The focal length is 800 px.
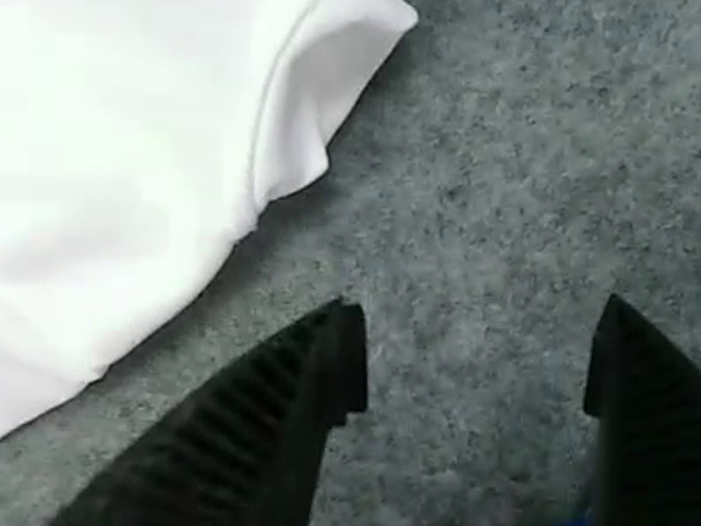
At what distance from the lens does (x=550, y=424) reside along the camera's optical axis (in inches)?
8.70

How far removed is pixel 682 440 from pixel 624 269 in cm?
11.3

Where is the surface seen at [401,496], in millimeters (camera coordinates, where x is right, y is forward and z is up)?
(15, 230, -66)

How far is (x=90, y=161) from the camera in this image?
0.189 m

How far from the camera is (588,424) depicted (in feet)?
0.726

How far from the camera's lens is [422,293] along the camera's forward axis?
0.206 m

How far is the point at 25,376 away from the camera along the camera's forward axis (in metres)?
0.216

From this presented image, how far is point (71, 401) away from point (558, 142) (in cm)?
14.2

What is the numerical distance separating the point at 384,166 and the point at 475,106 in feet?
0.086

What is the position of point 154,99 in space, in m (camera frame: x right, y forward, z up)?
(-0.044, 0.182, 0.037)

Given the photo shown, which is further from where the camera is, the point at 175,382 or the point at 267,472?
the point at 175,382

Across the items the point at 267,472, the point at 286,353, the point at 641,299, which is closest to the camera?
the point at 267,472

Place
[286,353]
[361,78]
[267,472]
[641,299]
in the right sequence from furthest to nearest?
1. [641,299]
2. [361,78]
3. [286,353]
4. [267,472]

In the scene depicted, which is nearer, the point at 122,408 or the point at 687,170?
the point at 687,170

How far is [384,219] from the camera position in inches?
7.81

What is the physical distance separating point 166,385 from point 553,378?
0.103 meters

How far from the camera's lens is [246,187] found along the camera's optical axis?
0.598 feet

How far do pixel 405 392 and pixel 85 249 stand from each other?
0.089 metres

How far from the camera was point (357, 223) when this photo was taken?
0.199 m

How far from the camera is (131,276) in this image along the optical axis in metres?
0.201

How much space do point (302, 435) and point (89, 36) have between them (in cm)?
11.3

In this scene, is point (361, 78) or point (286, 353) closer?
point (286, 353)

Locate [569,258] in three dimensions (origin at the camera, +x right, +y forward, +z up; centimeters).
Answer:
(5.6, 20.2, 0.1)
